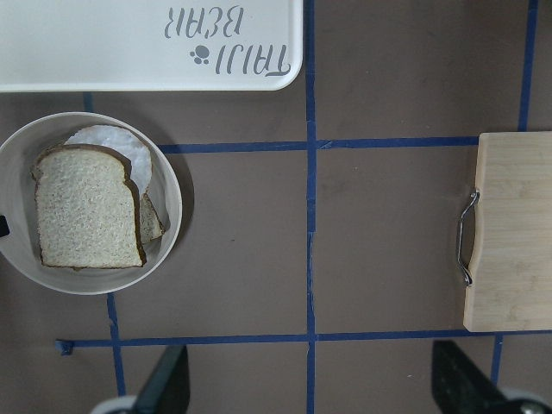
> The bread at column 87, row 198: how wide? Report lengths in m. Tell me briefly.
Measured across, the bread at column 87, row 198 comes to 0.110m.
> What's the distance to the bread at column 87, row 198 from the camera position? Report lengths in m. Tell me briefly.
Seen from the camera, the bread at column 87, row 198 lies at a depth of 0.418m.
